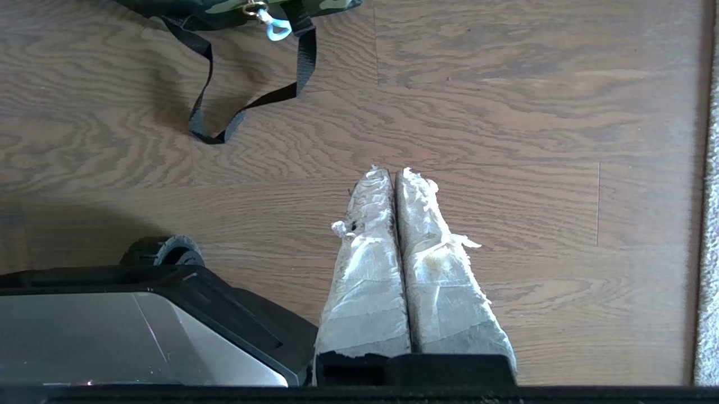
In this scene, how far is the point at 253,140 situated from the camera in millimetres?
563

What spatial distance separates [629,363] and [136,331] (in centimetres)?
70.0

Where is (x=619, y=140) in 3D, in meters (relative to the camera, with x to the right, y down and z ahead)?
(0.375, -0.094, 0.520)

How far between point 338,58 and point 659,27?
1.470 ft

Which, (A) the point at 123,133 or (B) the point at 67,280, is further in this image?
(A) the point at 123,133

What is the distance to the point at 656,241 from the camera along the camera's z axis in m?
0.543

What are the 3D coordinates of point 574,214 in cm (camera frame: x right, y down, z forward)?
(32.0, 1.4, 53.9)

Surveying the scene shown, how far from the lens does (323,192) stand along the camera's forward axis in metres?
0.566

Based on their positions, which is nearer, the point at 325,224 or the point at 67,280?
the point at 67,280

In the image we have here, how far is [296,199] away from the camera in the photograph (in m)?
0.571

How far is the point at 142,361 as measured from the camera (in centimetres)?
34.8

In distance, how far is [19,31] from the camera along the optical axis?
0.566 m

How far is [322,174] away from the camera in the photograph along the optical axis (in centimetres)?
56.3

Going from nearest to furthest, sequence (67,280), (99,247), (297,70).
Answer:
1. (67,280)
2. (297,70)
3. (99,247)

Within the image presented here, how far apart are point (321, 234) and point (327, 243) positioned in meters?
0.017

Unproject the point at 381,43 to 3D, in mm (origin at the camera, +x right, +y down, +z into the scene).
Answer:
(29, -236, 527)

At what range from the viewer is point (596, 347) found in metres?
0.574

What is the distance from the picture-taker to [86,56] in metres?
0.564

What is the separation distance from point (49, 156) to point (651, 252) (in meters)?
0.970

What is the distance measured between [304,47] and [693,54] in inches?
21.11

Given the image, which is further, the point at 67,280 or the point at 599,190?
the point at 599,190

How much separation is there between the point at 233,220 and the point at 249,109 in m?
0.178

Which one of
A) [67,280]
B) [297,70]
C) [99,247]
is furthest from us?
[99,247]
